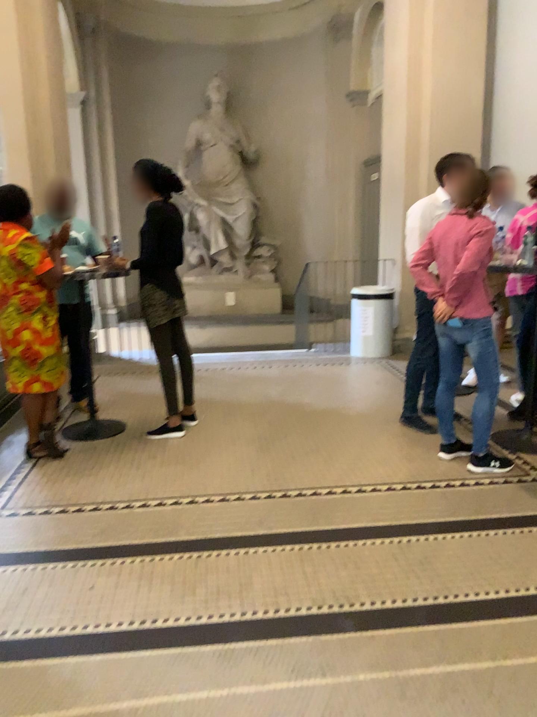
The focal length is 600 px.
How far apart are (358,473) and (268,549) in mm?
939

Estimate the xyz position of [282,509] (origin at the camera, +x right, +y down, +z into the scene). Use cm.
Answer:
(6, 76, 295)

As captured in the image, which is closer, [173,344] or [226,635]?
[226,635]

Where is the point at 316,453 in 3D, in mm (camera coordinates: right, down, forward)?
(288, 602, 3686)

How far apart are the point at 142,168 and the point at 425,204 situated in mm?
1783

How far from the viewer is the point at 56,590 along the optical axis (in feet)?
7.60

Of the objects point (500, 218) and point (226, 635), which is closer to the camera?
point (226, 635)

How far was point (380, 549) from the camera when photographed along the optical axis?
2.59 meters

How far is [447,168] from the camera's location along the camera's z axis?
3.81 metres

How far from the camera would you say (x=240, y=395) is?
4.97 metres

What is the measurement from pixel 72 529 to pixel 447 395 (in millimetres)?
2159

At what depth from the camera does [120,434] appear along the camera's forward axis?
4113 millimetres

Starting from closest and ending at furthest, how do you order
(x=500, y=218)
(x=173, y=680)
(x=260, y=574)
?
(x=173, y=680)
(x=260, y=574)
(x=500, y=218)

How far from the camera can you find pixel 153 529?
278 centimetres

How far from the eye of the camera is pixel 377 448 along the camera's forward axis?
376cm

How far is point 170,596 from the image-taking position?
2277 millimetres

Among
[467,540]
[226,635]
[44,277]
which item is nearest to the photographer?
[226,635]

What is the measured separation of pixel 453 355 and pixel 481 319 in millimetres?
266

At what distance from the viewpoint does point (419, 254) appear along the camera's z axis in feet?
11.3

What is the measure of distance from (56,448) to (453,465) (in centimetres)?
244

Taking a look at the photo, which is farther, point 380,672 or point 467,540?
point 467,540

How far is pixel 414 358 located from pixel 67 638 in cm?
254

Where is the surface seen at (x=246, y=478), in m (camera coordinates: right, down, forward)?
(-0.13, 0.69, 3.33)
